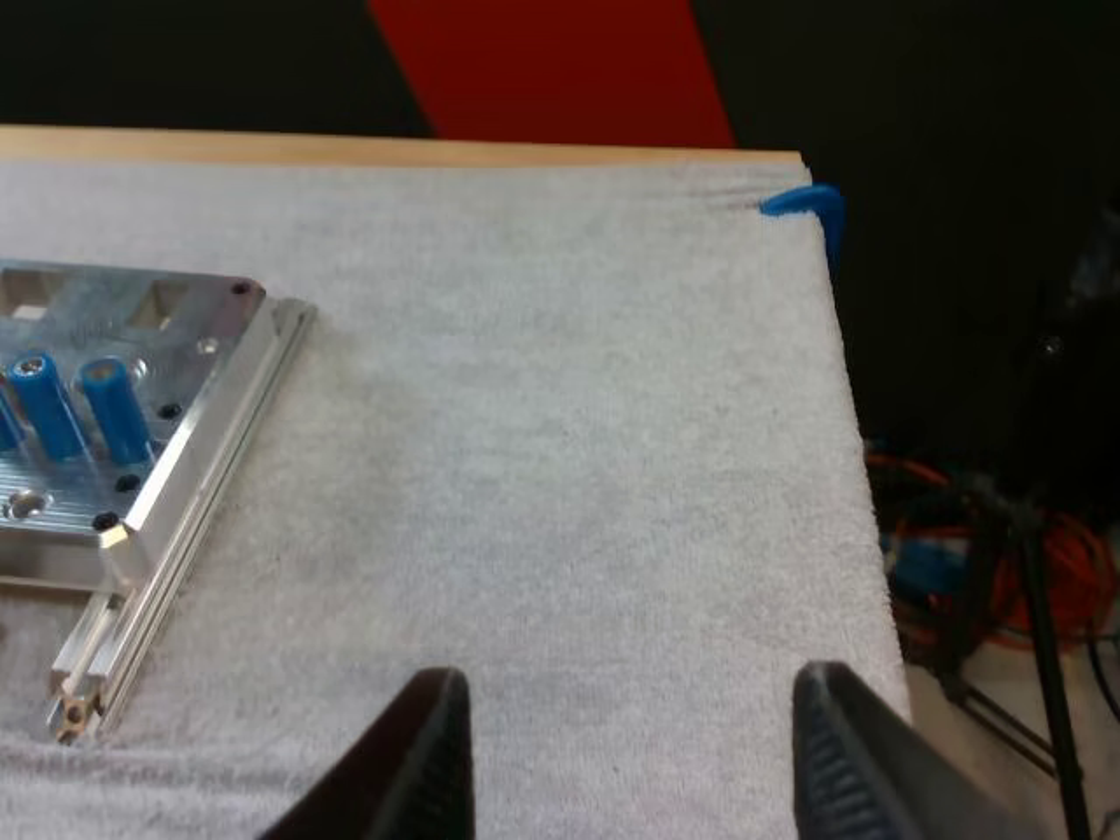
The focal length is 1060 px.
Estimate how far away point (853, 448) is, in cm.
56.4
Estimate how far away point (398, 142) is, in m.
0.799
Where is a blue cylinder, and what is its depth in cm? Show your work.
Pixel: (107, 385)
Opposite edges: (98, 361), (134, 461)
Size in the image = √((134 - 98)² + (461 - 361)²) = 106 px
Actual size ≈ 4.8 cm
Depth = focal length × actual size / size in the image = 1060 × 4.8 / 106 = 48.0 cm
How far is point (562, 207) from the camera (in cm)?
73.4
